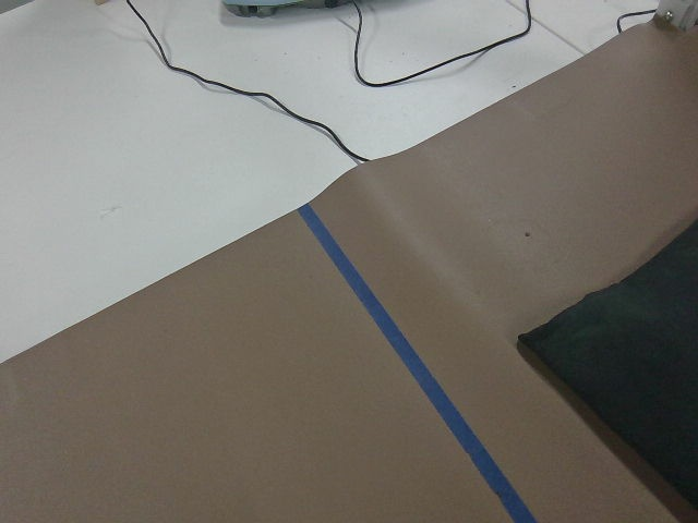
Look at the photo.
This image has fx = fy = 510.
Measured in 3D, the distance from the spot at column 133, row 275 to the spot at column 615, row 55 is 19.2 in.
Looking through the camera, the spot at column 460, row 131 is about 16.3 in away.
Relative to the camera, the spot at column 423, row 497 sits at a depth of 11.0 in.
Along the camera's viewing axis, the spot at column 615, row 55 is 17.3 in out.
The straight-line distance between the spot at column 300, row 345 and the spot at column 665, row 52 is 15.7 in.
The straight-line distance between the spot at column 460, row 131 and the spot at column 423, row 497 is 10.9 in.
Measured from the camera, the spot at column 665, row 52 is 17.1 in away.
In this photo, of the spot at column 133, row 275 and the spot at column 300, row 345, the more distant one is the spot at column 133, row 275.
